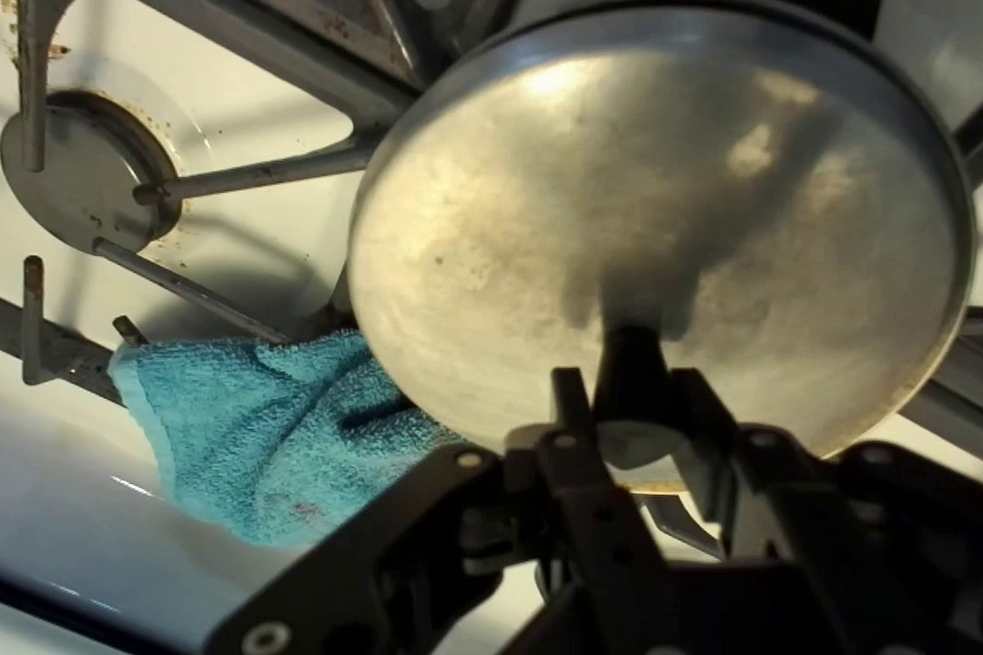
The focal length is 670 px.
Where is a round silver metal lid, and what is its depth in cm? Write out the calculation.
Pixel: (671, 169)
Endpoints: (353, 224), (974, 234)
Apparent span = √((974 − 353)² + (234 − 224)²) = 621 px
Actual span ≈ 13.8 cm
Depth = focal length × actual span / apparent span = 670 × 13.8 / 621 = 14.9 cm
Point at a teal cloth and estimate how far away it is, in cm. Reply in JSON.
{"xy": [258, 426], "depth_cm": 28.3}
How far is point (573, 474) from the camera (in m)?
0.115
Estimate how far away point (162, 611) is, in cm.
33.3
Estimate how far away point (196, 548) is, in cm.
36.5
